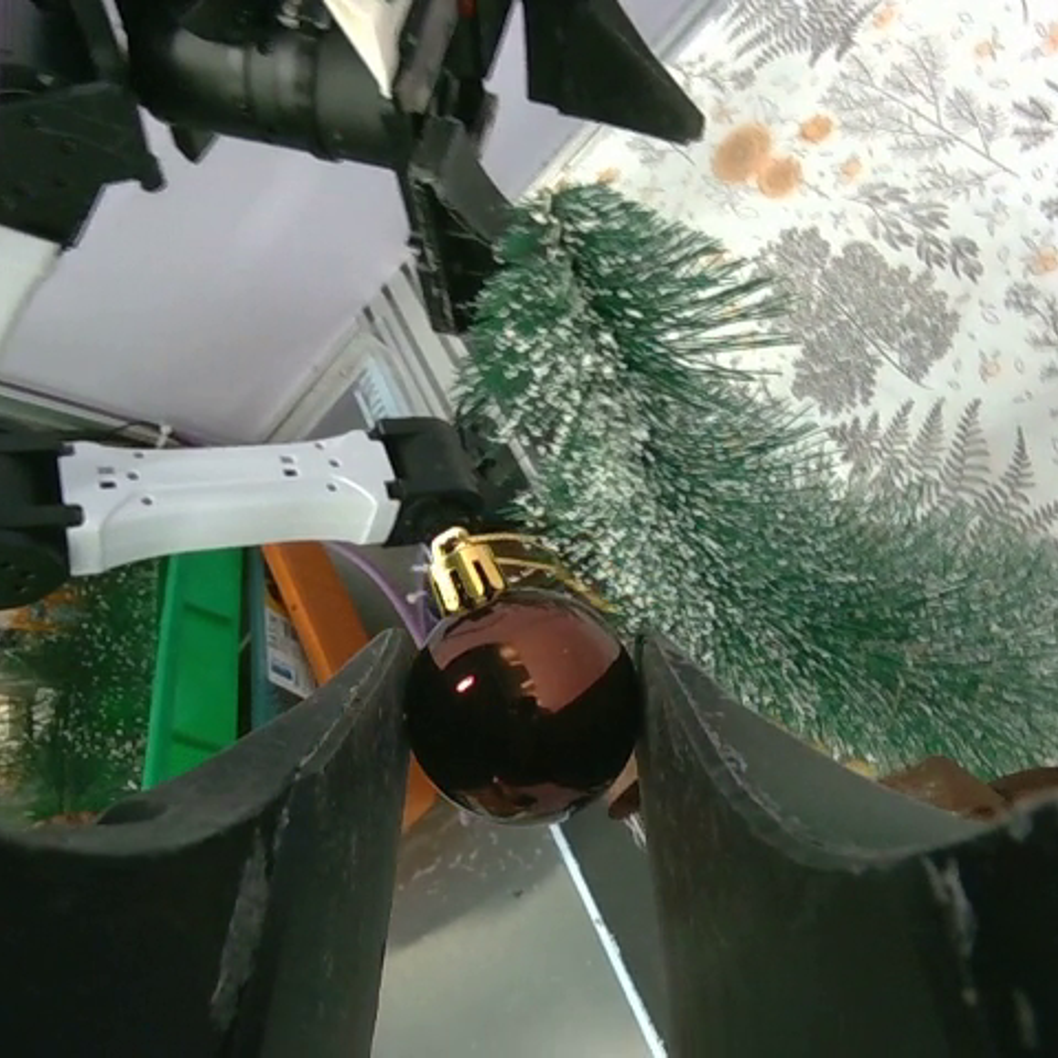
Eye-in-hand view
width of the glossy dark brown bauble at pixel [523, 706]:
3.6 centimetres.
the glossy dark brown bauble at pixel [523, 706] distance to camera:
12.7 centimetres.
